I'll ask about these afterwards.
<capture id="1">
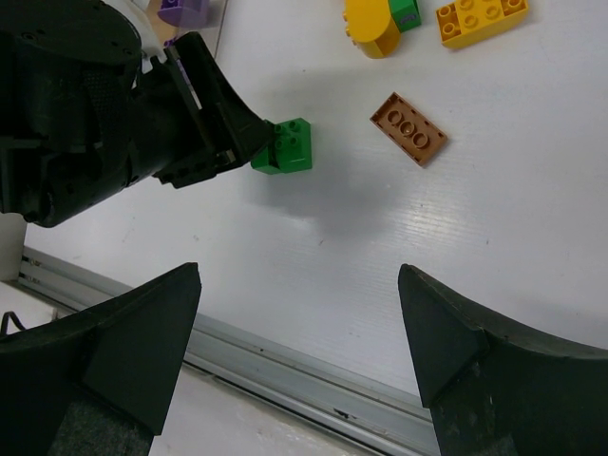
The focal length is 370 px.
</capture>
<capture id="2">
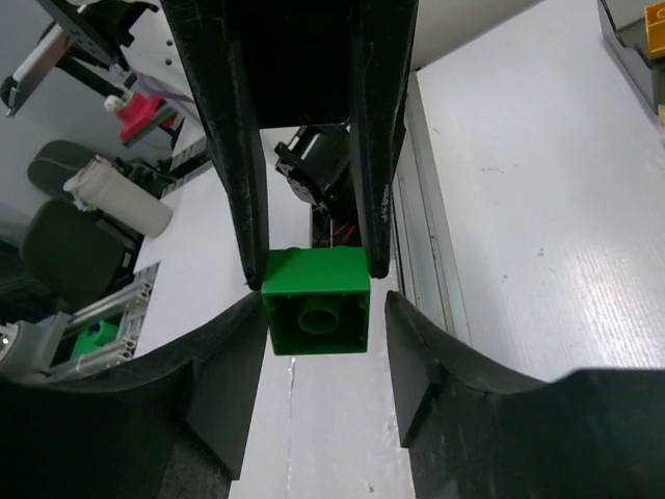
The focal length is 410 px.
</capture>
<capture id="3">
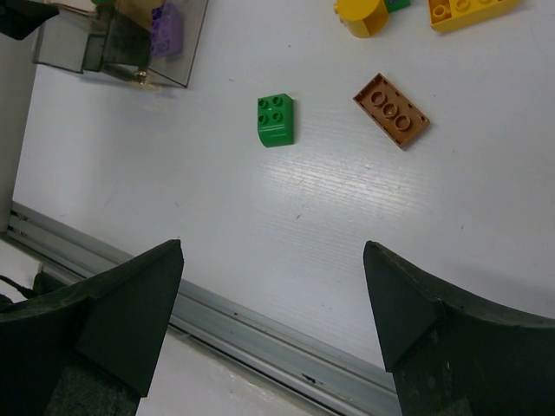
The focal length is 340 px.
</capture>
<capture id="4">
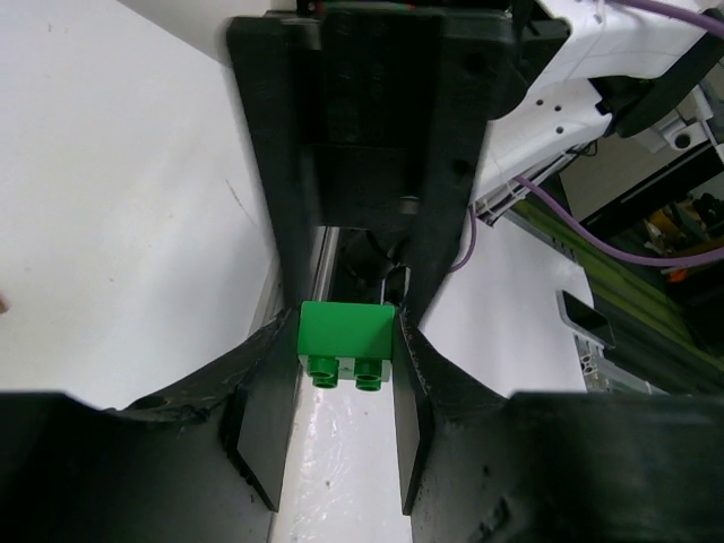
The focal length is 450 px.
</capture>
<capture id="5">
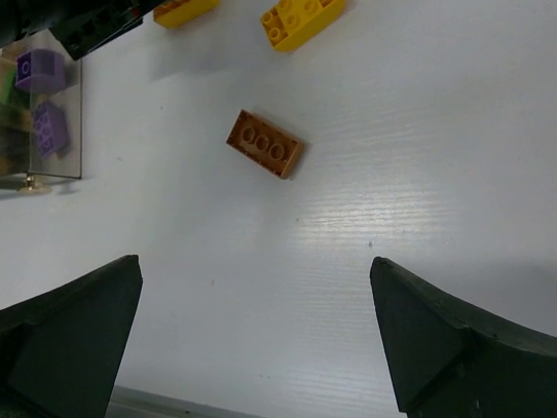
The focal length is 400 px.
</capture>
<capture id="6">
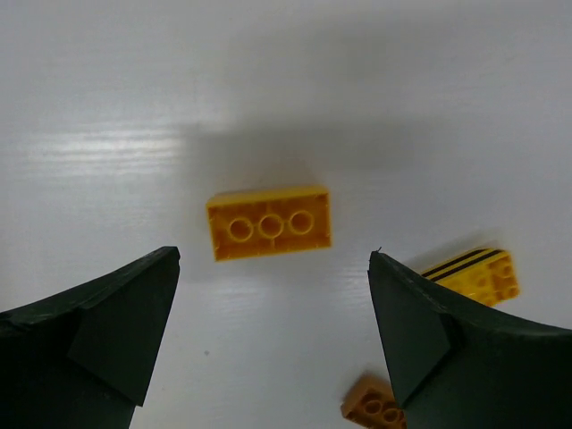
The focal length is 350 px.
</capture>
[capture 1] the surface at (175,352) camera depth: 12cm
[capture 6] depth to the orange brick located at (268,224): 19cm
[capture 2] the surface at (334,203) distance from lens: 51cm
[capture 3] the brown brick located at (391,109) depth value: 30cm
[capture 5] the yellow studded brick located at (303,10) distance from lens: 30cm
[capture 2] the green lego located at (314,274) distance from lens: 13cm
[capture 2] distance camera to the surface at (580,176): 40cm
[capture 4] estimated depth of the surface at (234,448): 7cm
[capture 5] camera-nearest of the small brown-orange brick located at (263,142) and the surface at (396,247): the surface at (396,247)
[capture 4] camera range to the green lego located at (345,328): 15cm
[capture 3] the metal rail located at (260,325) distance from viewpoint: 36cm
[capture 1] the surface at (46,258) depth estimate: 60cm
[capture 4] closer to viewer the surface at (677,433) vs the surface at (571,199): the surface at (677,433)
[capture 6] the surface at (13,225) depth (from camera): 19cm
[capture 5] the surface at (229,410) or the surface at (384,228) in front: the surface at (384,228)
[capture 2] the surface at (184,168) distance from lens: 102cm
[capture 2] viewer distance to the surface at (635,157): 38cm
